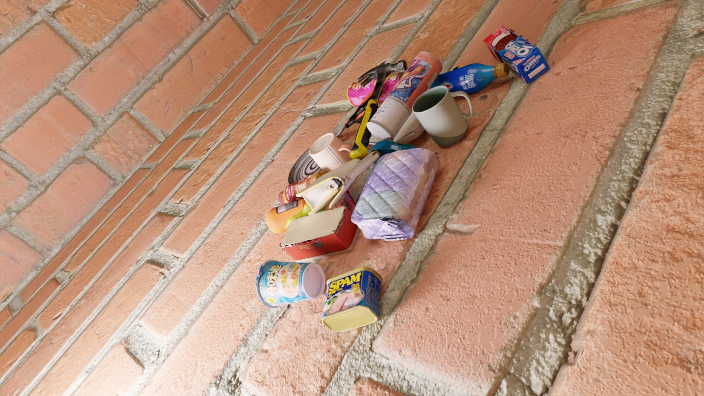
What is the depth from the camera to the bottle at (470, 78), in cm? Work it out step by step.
Edges: (430, 87), (509, 69)
Physical size across the view ≈ 18.7 cm
Apparent size = √((509 − 430)² + (87 − 69)²) = 81 px
Focal length ≈ 500 px
Depth = focal length × physical size / apparent size = 500 × 18.7 / 81 = 115.4 cm
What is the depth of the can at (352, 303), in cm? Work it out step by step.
Edges: (352, 269), (352, 329)
Physical size across the view ≈ 10.3 cm
Apparent size = 329 − 269 = 60 px
Depth = focal length × physical size / apparent size = 500 × 10.3 / 60 = 85.8 cm
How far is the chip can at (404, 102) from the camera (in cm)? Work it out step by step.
Edges: (432, 56), (372, 143)
Physical size across the view ≈ 24.1 cm
Apparent size = √((432 − 372)² + (143 − 56)²) = 106 px
Depth = focal length × physical size / apparent size = 500 × 24.1 / 106 = 113.7 cm
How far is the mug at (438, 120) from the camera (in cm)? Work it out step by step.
Edges: (442, 85), (442, 146)
Physical size across the view ≈ 12.8 cm
Apparent size = 146 − 85 = 61 px
Depth = focal length × physical size / apparent size = 500 × 12.8 / 61 = 104.9 cm
